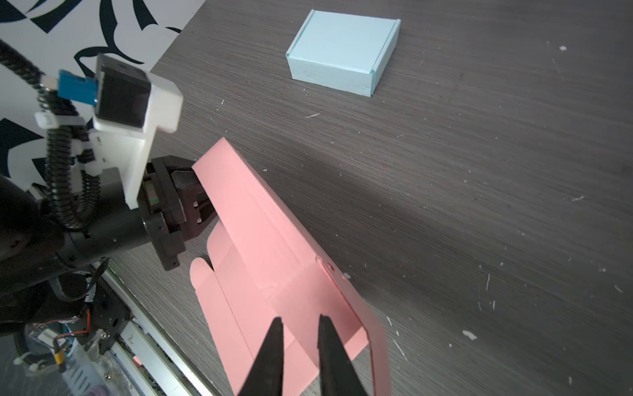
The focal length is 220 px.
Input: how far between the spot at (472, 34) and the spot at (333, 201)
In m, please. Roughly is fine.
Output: Straight line: 0.33 m.
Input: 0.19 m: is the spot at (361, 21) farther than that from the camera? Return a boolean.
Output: true
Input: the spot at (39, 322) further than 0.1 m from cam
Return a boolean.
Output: true
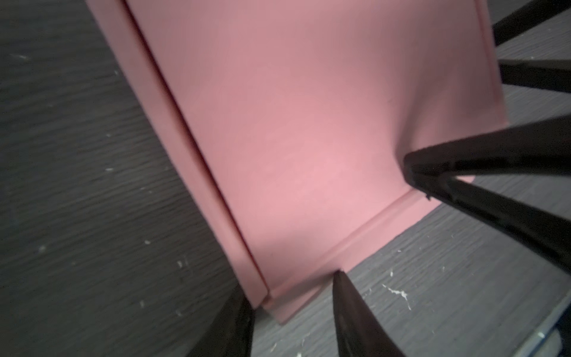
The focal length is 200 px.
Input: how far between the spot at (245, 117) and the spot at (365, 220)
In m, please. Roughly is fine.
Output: Straight line: 0.06 m.
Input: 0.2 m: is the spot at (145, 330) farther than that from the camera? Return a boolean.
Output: false
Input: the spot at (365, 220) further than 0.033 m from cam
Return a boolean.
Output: true
